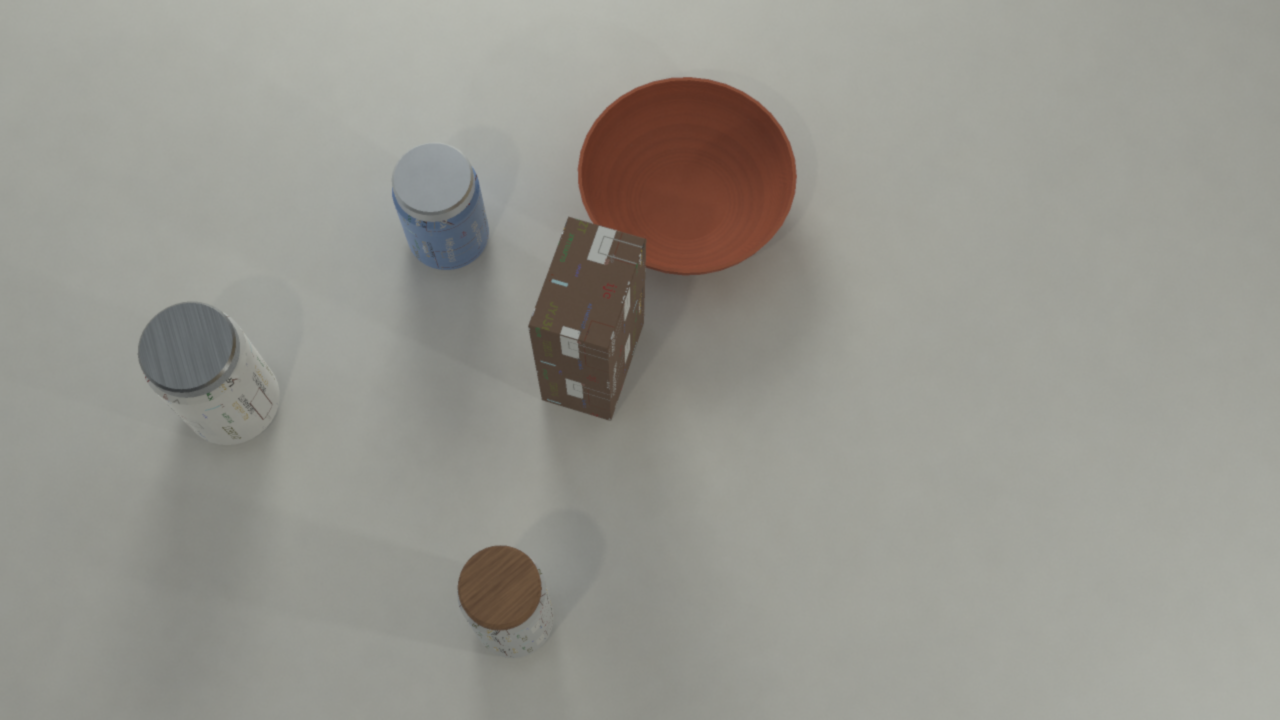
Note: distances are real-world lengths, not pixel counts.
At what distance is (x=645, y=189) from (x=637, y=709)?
1.396 ft

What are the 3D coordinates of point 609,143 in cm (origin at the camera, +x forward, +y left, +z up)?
(115.2, 2.5, 17.9)

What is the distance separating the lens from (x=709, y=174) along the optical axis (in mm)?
1173

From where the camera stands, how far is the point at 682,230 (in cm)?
115.5

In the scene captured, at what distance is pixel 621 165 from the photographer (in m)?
1.163

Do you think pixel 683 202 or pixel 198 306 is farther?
pixel 683 202

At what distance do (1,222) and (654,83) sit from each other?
0.555 metres

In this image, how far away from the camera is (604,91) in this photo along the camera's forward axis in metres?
1.204

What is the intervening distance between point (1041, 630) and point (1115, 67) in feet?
1.649

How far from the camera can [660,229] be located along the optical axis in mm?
1155

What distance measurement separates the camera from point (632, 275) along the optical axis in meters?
0.967

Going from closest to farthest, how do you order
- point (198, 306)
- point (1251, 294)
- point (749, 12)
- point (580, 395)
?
point (198, 306) → point (580, 395) → point (1251, 294) → point (749, 12)

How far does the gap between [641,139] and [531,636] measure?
1.421 feet

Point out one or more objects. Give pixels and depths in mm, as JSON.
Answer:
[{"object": "bowl", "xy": [689, 173], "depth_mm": 1173}, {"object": "jar", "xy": [505, 601], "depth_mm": 921}]

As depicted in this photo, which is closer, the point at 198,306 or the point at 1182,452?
the point at 198,306

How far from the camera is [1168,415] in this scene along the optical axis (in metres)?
1.107

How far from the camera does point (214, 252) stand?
45.24 inches

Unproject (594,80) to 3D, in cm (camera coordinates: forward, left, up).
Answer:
(120.8, 4.0, 24.3)
